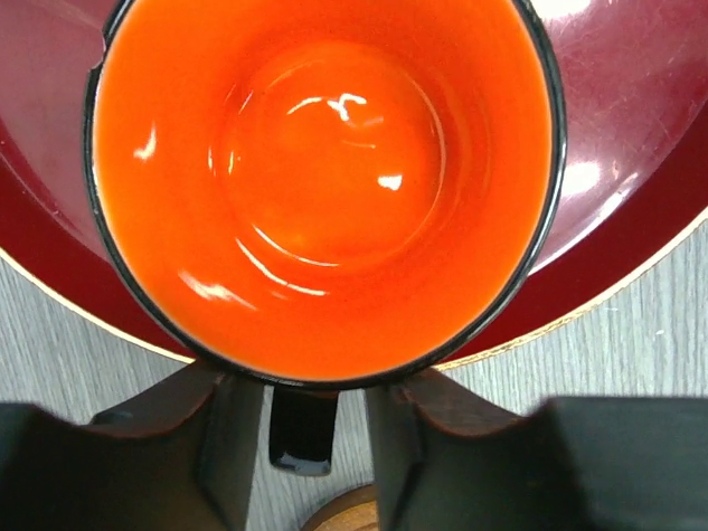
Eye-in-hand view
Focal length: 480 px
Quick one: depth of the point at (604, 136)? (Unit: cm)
16.8 cm

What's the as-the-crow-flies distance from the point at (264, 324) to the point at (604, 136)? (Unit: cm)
13.3 cm

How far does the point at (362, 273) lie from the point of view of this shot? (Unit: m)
0.132 m

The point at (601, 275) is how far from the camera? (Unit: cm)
15.8 cm

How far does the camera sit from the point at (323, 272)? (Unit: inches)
5.3 in

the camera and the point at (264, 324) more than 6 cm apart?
yes

